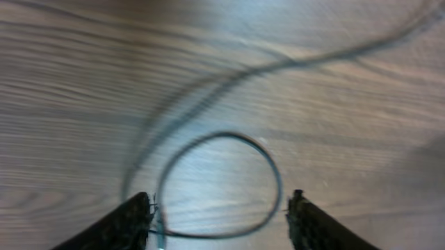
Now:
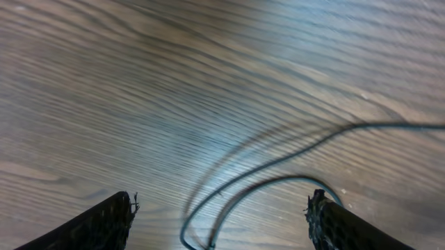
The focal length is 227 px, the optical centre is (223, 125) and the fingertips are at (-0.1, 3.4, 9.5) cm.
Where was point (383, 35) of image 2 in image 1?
out of view
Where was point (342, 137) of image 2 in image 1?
[241, 89]
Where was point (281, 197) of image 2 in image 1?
[208, 159]
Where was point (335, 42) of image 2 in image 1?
out of view
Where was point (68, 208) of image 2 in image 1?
[5, 221]
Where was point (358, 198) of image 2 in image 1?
[278, 143]
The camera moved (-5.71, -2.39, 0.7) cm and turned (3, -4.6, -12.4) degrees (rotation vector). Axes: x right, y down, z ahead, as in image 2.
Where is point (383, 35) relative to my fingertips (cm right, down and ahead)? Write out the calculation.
Same point in image 1: out of view, so can't triangulate
Depth ≈ 13.6 cm
Right of the camera ≈ 9.7 cm
Down from the camera ≈ -5.5 cm
From the fingertips = (right, down, depth) − fingertips = (9.7, -5.5, 13.6) − (-0.1, 3.4, 9.5) = (9.8, -8.9, 4.1) cm
If I closed now, would that point be between the fingertips? no
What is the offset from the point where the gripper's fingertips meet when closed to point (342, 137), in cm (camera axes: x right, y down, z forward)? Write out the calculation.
Same point in image 1: (241, 89)
Lens distortion: small
Without the rotation = (241, 89) rotated by (-3, 4.6, 12.4) degrees = (265, 107)
Parallax in x = 265 − 342 = -77 px
Pixels from centre = 265 − 223 = 42 px
Depth = (focal length × move right − pixels from centre × move ahead) / parallax = (227 × (-5.71) − 42 × 0.7) / (-77) = (-1296.17 − 29.4) / (-77) = -1325.57 / (-77) = 17.2 cm
Right of the camera ≈ 9.1 cm
Down from the camera ≈ 1.0 cm
From the fingertips = (right, down, depth) − fingertips = (9.1, 1.0, 17.2) − (-0.1, 3.4, 9.5) = (9.2, -2.4, 7.7) cm
If I closed now, would that point be between the fingertips? no
